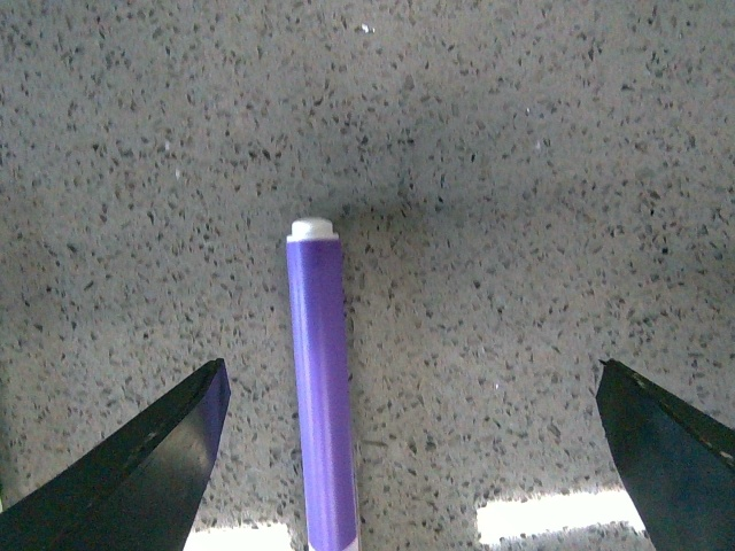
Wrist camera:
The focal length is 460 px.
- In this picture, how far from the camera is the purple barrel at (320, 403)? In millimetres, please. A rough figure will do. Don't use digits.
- one hundred thirty-three millimetres
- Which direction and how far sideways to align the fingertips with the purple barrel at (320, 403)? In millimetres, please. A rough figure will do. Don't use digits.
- twenty-two millimetres to the left
